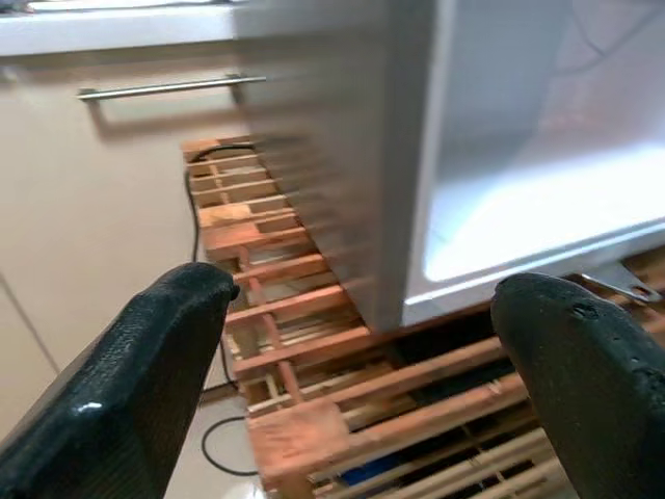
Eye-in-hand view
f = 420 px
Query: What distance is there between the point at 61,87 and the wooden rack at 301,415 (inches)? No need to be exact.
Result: 19
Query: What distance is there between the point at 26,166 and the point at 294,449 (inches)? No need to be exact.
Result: 21
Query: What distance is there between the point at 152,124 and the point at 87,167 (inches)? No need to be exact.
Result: 4
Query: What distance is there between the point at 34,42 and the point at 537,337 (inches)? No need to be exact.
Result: 23
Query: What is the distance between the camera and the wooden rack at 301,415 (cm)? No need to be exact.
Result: 24
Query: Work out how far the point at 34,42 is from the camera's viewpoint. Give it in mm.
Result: 471
